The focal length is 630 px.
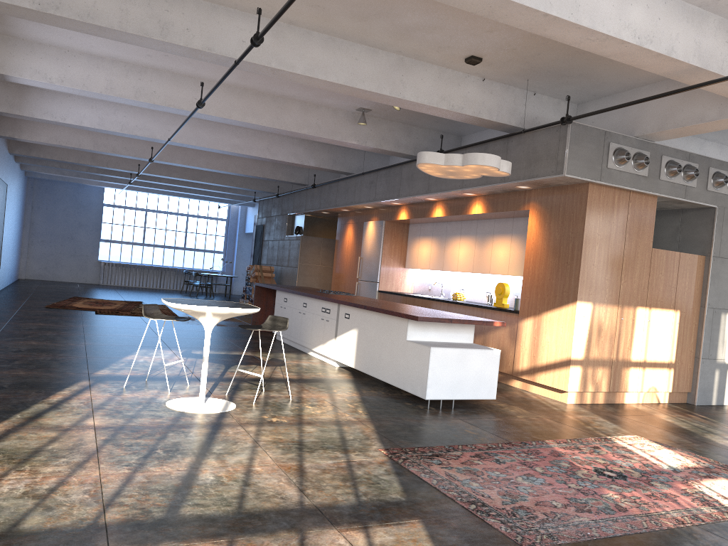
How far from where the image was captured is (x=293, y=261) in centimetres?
1597

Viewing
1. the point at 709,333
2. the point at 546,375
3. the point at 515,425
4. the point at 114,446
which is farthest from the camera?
the point at 709,333

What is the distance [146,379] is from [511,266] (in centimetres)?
555

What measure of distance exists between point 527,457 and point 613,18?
3.62 m

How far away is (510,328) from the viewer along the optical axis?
877cm

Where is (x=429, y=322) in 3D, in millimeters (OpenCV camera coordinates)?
(434, 404, 7135)

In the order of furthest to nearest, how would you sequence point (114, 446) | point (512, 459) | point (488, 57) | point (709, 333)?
point (709, 333)
point (488, 57)
point (512, 459)
point (114, 446)

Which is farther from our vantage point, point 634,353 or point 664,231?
point 664,231

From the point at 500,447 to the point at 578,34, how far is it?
11.4 ft

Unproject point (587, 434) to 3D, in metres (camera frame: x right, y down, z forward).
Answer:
(1.93, 1.44, 6.16)

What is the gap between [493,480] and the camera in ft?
14.4

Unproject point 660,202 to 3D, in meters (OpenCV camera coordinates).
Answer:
(3.69, -1.16, 8.62)

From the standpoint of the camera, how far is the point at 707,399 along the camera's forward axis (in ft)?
28.5

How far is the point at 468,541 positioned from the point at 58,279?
2309 centimetres

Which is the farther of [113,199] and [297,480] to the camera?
[113,199]

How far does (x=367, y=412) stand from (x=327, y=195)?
28.8ft

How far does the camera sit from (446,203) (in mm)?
10548

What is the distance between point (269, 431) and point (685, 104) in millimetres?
5785

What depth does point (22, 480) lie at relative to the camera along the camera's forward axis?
140 inches

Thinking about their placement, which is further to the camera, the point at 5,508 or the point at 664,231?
the point at 664,231

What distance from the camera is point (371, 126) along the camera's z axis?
10.5 m

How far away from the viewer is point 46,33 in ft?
25.9

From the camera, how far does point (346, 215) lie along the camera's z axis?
1438 centimetres
